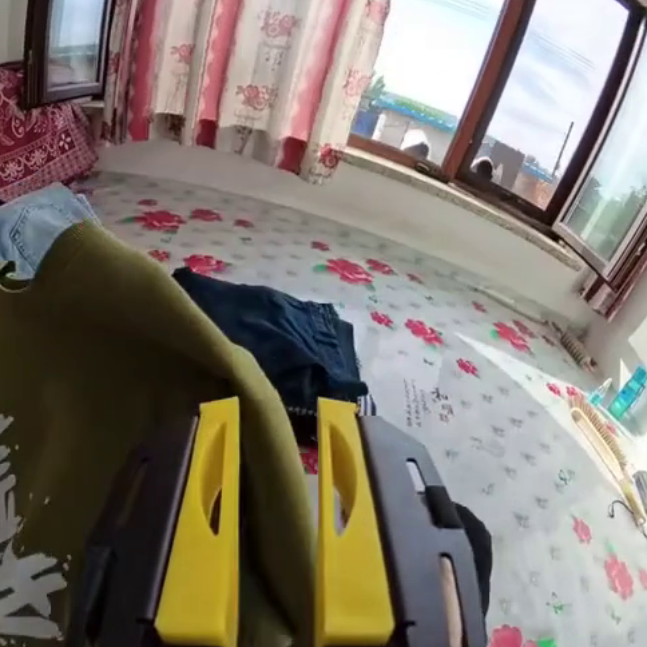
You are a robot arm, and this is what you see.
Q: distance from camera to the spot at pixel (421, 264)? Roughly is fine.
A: 175 cm
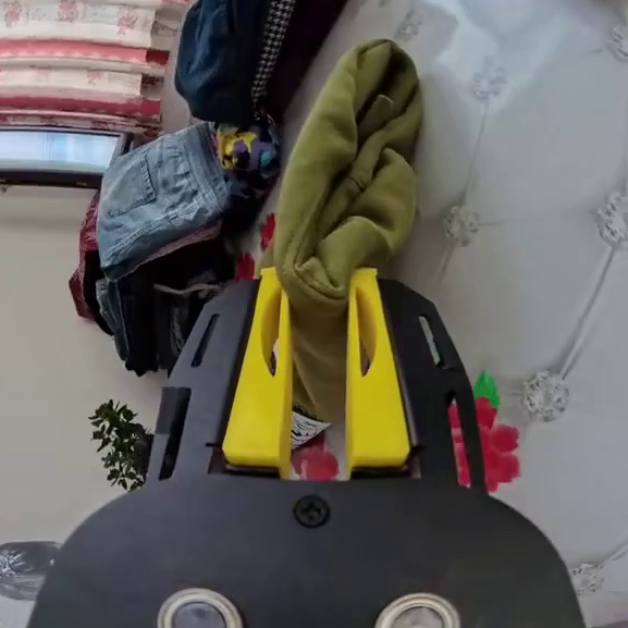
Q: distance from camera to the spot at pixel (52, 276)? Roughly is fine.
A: 141 cm
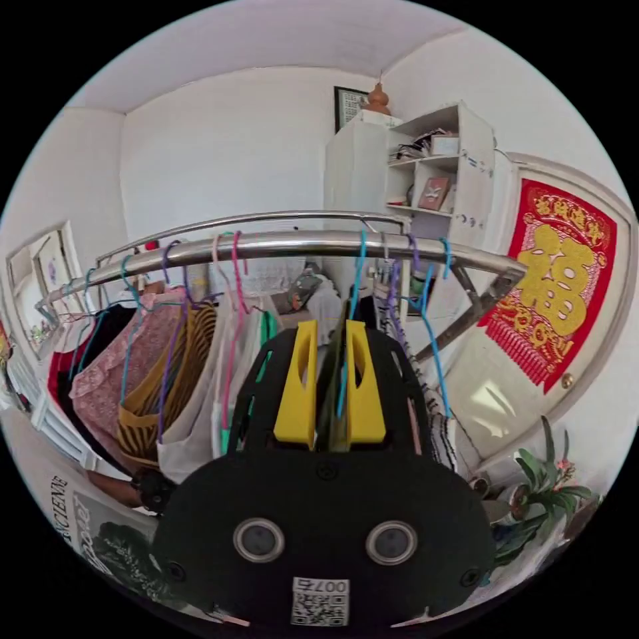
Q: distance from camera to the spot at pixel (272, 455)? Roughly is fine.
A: 5 cm
